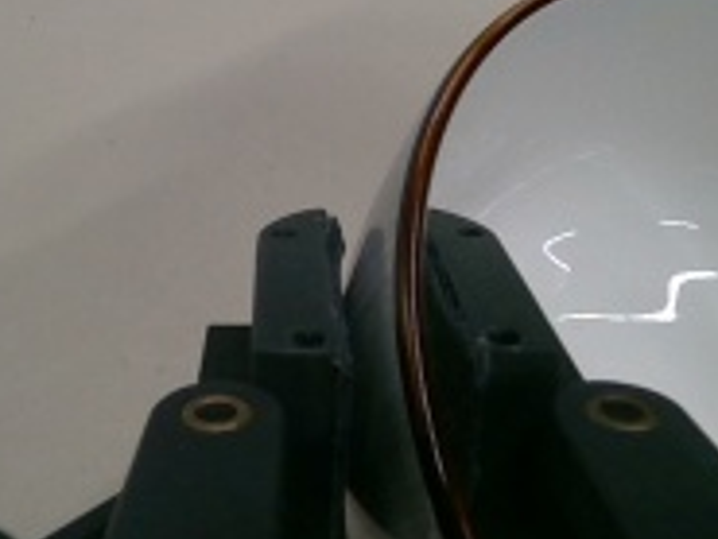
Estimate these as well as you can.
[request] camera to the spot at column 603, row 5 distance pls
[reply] 3.8 in
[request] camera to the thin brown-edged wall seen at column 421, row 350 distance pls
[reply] 3.1 in
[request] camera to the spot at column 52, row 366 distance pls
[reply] 4.9 in
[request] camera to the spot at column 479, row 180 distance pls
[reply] 5.0 in
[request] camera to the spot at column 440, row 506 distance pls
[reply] 2.8 in
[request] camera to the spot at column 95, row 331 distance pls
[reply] 5.1 in
